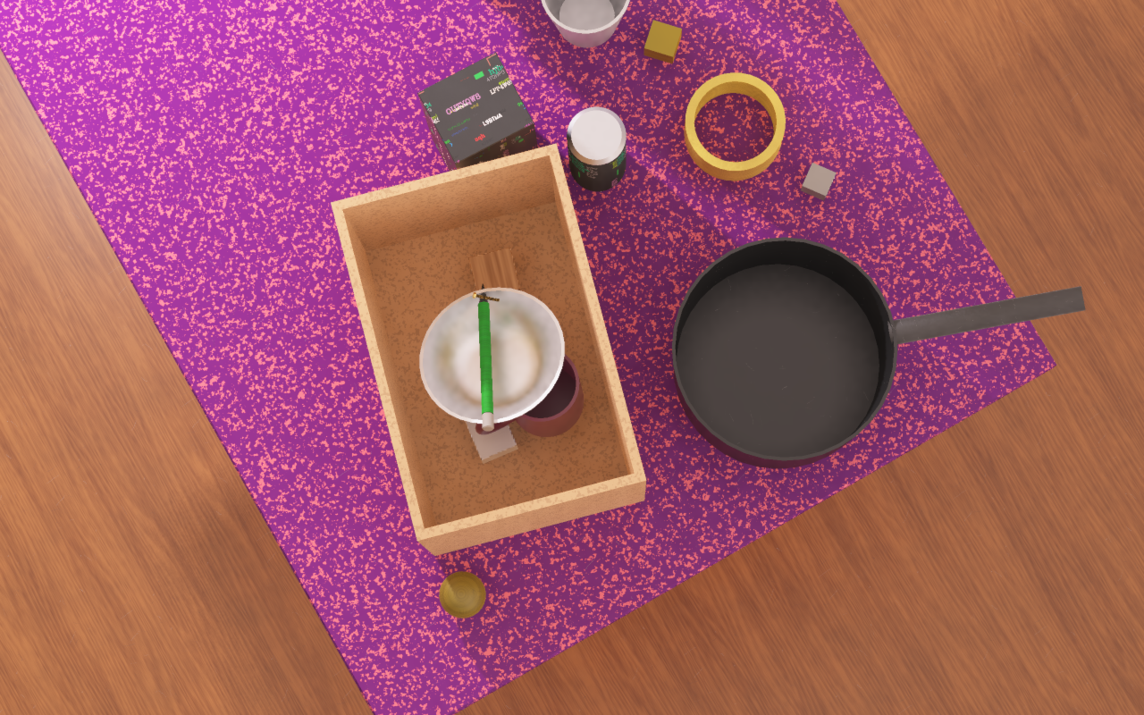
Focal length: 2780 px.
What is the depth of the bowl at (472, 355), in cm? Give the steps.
Real span ≈ 12.8 cm
Opposite edges: (420, 355), (563, 355)
Span in pixels = 563 - 420 = 143 px
Distance = focal length × real span / span in pixels = 2780 × 12.8 / 143 = 248.8 cm
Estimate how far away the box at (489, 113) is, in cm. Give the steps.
Real span ≈ 8.4 cm
Opposite edges: (435, 142), (519, 98)
Span in pixels = √((519 - 435)² + (142 - 98)²) = 95 px
Distance = focal length × real span / span in pixels = 2780 × 8.4 / 95 = 245.8 cm
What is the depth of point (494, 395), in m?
2.46
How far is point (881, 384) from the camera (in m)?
2.52
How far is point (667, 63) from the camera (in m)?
2.62
